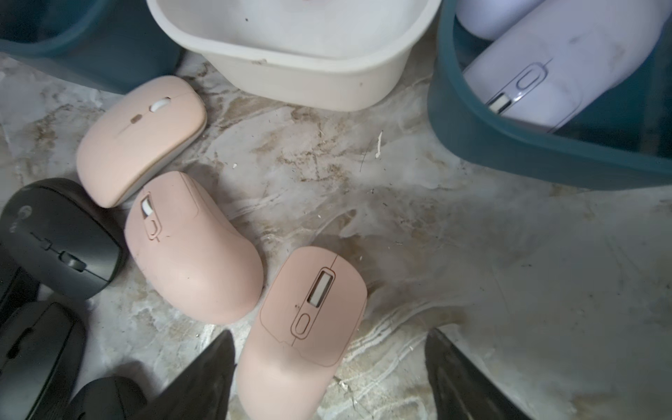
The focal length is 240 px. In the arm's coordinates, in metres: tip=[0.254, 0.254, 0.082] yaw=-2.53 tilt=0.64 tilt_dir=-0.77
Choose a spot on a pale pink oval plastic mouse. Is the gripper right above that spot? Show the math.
Pale pink oval plastic mouse: pixel (197, 260)
Where the gripper would land: (342, 316)
Error right in the picture ≈ -0.088 m
Error up in the picture ≈ 0.028 m
Picture right, in the arm's axes = (cos(yaw), sin(yaw)) = (cos(-2.53), sin(-2.53)) = (-0.819, -0.574)
Picture up, in the arm's axes = (-sin(yaw), cos(yaw)) = (0.574, -0.819)
Move = error right * picture right + error up * picture up = -0.088 * (-0.819, -0.574) + 0.028 * (0.574, -0.819) = (0.088, 0.028) m
New position = tip + move = (0.254, 0.254) + (0.088, 0.028) = (0.342, 0.282) m
Length of the move = sqrt(0.088^2 + 0.028^2) = 0.092 m
Lined up (within 0.02 m)? 0.092 >= 0.02, so no
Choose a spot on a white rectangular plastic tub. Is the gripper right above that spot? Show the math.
White rectangular plastic tub: pixel (346, 44)
Where the gripper would land: (342, 316)
Error right in the picture ≈ 0.001 m
Error up in the picture ≈ 0.180 m
Picture right, in the arm's axes = (cos(yaw), sin(yaw)) = (cos(-2.53), sin(-2.53)) = (-0.819, -0.574)
Picture up, in the arm's axes = (-sin(yaw), cos(yaw)) = (0.574, -0.819)
Move = error right * picture right + error up * picture up = 0.001 * (-0.819, -0.574) + 0.180 * (0.574, -0.819) = (0.103, -0.148) m
New position = tip + move = (0.254, 0.254) + (0.103, -0.148) = (0.357, 0.106) m
Length of the move = sqrt(0.103^2 + (-0.148)^2) = 0.180 m
Lined up (within 0.02 m)? 0.180 >= 0.02, so no
